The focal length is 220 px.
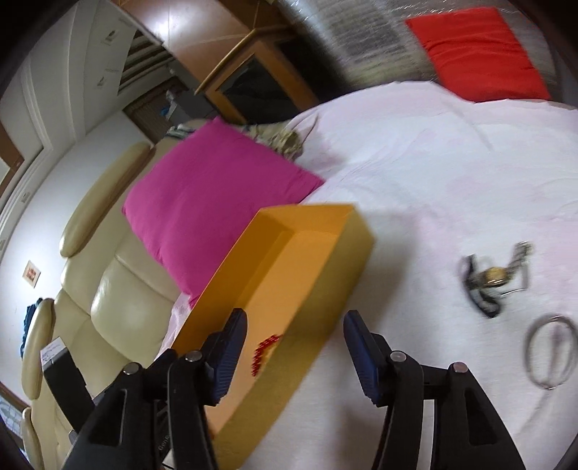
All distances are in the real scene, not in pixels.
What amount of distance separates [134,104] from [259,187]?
15.716ft

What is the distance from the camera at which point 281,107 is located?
74.7 cm

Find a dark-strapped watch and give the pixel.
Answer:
[488, 282]

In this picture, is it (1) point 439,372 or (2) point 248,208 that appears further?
(2) point 248,208

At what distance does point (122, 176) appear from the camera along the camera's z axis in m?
0.547

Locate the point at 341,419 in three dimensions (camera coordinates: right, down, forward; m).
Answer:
(0.043, 0.147, 0.154)

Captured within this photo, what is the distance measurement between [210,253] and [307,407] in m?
0.317

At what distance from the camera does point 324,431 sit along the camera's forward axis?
6.09 inches

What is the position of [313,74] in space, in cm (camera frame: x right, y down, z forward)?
(8.4, -71.6, 66.3)

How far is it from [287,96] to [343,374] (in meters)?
0.876

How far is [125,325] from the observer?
1.457ft

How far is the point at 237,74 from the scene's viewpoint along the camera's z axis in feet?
2.099

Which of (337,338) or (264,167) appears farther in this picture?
(264,167)

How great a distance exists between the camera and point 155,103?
308.8 centimetres

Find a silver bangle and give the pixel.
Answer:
(551, 347)

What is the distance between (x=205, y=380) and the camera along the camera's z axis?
7.0 cm

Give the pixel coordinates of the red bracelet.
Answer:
(261, 351)

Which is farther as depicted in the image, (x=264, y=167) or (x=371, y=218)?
(x=264, y=167)

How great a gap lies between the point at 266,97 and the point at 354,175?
627 millimetres

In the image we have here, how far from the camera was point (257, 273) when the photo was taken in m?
0.364
